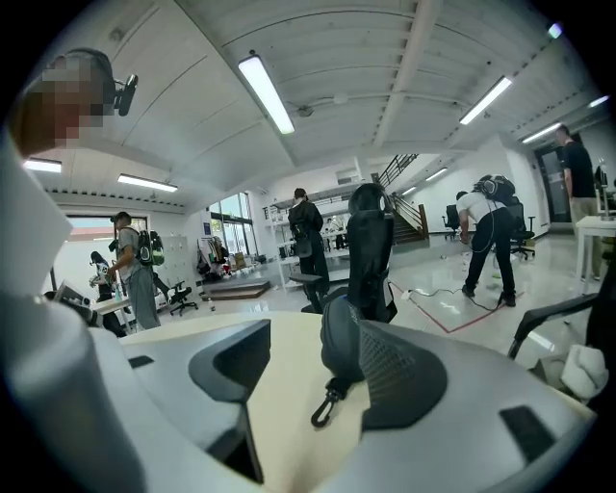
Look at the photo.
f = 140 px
[request] which one is more distant the spot at pixel (269,120) or the spot at pixel (282,301)
[reply] the spot at pixel (282,301)
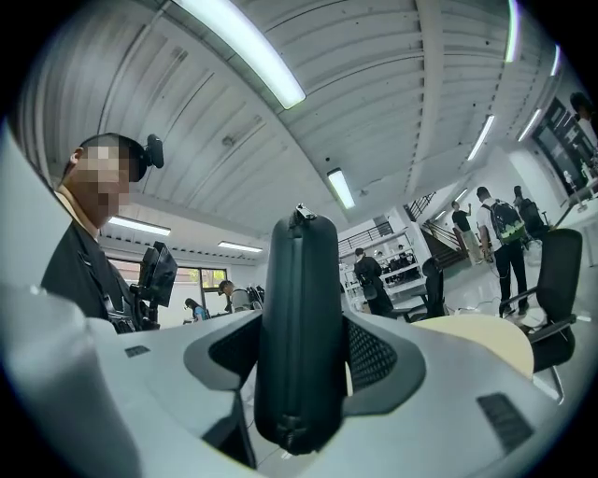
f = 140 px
[request] which one is more distant the spot at pixel (201,261) or the spot at pixel (306,191)
[reply] the spot at pixel (201,261)
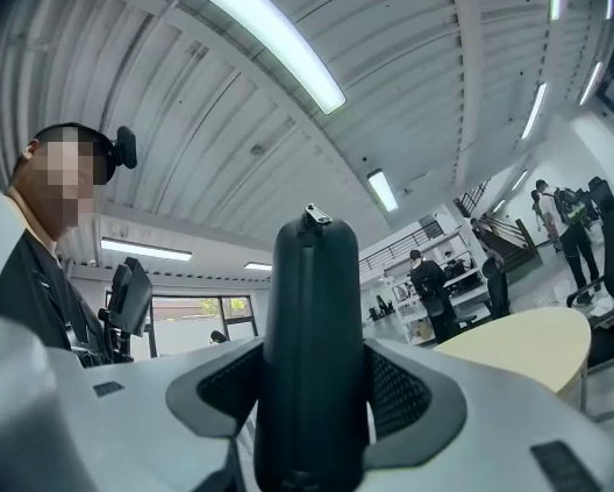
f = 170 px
[request] which one is more distant the spot at pixel (251,273) or the spot at pixel (205,205)
[reply] the spot at pixel (251,273)
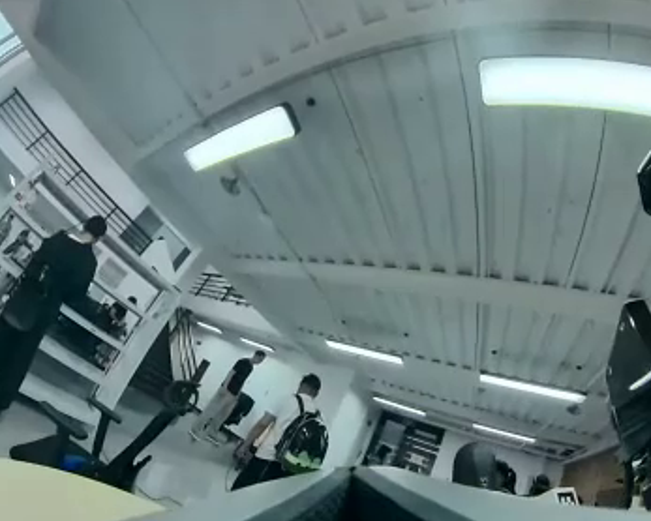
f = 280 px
[request] which one is more distant the spot at pixel (139,119) or the spot at pixel (102,175)
[reply] the spot at pixel (102,175)
